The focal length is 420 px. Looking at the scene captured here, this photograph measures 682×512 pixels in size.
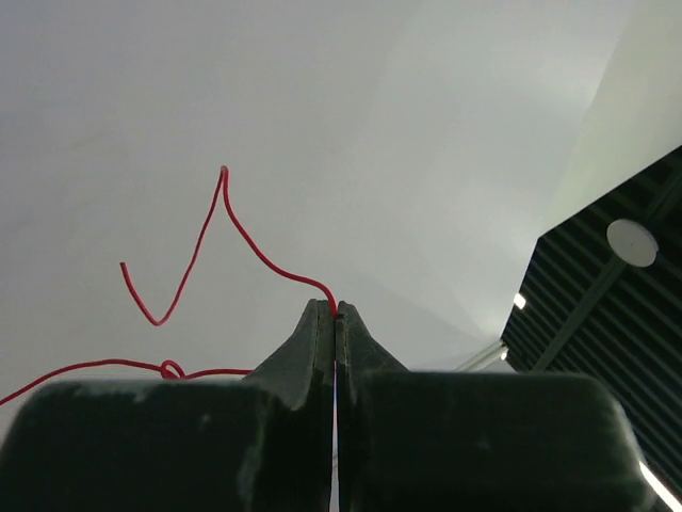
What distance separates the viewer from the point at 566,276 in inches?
99.25

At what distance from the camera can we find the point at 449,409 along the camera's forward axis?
0.108ft

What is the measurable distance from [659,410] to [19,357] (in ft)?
9.838

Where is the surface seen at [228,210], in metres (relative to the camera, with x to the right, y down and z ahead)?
(-0.083, -0.035, 0.307)

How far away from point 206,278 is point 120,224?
9.0 centimetres

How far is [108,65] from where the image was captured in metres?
0.202

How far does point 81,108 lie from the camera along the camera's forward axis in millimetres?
208

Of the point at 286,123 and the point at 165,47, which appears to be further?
the point at 286,123

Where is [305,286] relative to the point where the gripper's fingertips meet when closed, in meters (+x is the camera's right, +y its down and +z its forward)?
(-0.034, 0.010, 0.280)

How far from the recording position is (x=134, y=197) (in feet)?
0.846

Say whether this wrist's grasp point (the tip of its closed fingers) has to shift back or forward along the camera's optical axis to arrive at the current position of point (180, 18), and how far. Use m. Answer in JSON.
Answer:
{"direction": "forward", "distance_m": 0.056}

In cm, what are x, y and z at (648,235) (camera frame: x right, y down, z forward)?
(132.5, -10.0, 178.8)

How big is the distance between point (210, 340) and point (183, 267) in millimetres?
110

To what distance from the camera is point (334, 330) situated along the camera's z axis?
0.365 ft

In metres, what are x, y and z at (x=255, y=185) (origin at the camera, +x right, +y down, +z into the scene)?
(-0.063, -0.053, 0.304)

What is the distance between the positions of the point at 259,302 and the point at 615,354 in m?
2.710

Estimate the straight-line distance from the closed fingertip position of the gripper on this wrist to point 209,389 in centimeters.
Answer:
11.6

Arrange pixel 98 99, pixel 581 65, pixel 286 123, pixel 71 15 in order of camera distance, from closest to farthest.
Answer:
1. pixel 71 15
2. pixel 98 99
3. pixel 286 123
4. pixel 581 65

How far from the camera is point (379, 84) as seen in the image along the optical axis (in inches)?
12.17

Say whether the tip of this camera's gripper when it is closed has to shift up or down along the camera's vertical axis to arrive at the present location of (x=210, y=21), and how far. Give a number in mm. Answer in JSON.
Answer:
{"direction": "up", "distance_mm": 141}

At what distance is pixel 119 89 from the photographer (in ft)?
0.696

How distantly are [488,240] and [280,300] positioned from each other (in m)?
0.343

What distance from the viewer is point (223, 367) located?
17.63 inches

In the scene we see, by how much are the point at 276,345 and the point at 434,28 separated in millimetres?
349

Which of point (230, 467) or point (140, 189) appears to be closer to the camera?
point (230, 467)

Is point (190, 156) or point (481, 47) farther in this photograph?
point (481, 47)

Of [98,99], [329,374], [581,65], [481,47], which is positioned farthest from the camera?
[581,65]
